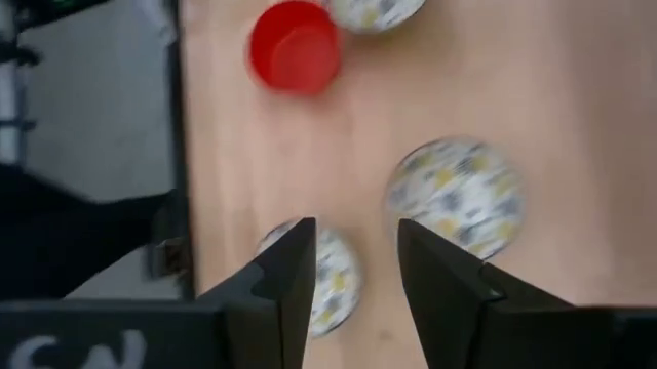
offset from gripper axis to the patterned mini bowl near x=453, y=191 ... Right 5.1 inches and down 3.0 inches
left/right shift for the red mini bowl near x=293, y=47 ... Left 2.2 inches
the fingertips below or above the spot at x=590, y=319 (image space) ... Above
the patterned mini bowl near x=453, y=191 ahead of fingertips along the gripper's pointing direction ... 9.6 inches
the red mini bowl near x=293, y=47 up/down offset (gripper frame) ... Up 2.9 inches
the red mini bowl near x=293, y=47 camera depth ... 17.9 inches
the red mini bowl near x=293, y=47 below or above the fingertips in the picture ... Above
